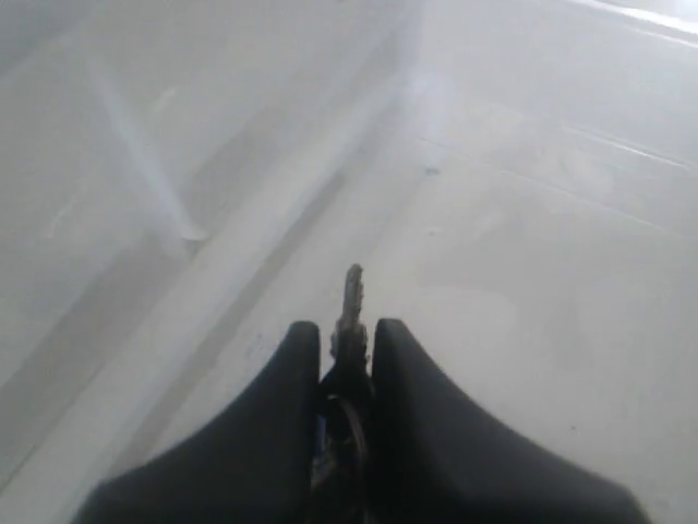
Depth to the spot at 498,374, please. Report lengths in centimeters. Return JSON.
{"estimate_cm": 26.4}
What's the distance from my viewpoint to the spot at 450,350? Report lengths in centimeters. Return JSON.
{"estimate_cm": 27.4}
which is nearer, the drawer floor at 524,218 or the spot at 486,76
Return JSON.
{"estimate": "drawer floor at 524,218"}
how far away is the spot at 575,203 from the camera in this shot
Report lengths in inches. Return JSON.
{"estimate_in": 12.1}
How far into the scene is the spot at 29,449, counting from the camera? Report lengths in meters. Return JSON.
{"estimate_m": 0.282}
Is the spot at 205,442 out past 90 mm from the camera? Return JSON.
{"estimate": false}
